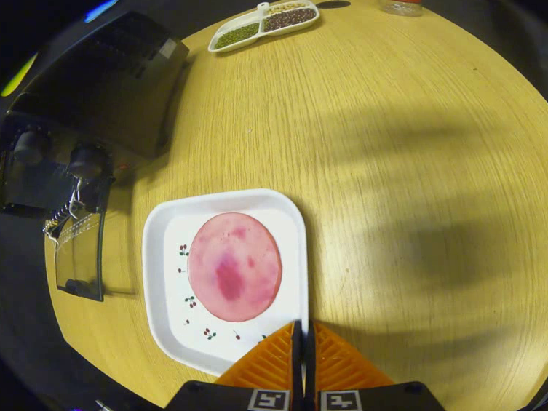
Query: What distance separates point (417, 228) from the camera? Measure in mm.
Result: Estimated at 115 mm.
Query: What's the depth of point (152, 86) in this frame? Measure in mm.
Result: Around 210 mm.
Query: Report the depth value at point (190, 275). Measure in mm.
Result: Roughly 169 mm from the viewpoint.
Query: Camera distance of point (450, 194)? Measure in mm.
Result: Looks like 111 mm.
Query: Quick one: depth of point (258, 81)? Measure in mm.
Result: Looks like 197 mm.
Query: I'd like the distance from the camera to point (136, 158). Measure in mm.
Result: It's about 205 mm away.
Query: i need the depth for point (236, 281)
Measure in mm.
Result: Depth: 149 mm.
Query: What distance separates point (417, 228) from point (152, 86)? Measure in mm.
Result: About 305 mm apart.
